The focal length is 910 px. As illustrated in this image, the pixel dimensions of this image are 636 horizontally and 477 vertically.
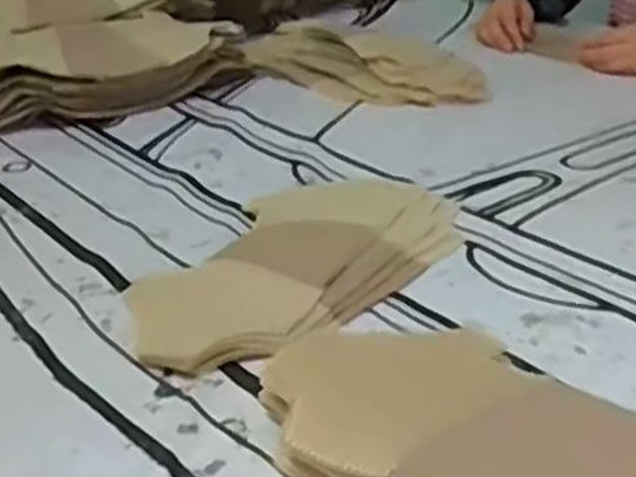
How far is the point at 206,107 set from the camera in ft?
3.606

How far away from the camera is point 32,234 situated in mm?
808

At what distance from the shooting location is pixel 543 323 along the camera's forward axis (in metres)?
0.649

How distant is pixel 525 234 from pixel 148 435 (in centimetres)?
39.7

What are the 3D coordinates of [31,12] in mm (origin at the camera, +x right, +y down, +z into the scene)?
(-349, -274, 1103)

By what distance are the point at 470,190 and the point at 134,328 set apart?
1.215 ft

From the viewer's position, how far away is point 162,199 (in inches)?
34.39

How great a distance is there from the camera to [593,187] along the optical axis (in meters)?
0.865

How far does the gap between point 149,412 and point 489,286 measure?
288 millimetres

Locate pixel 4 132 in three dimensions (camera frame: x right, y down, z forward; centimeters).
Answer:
(-36.5, -12.2, 105.0)

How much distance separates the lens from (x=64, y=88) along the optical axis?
39.80 inches

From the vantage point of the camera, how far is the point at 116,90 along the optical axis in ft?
3.456

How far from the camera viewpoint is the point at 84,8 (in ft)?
3.721

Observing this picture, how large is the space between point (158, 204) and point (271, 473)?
1.404 feet

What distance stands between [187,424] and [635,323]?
13.01 inches

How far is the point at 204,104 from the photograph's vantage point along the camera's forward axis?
1.108m

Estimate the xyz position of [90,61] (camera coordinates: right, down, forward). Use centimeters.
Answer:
(-29.4, -22.7, 117.2)

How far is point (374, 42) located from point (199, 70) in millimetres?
228
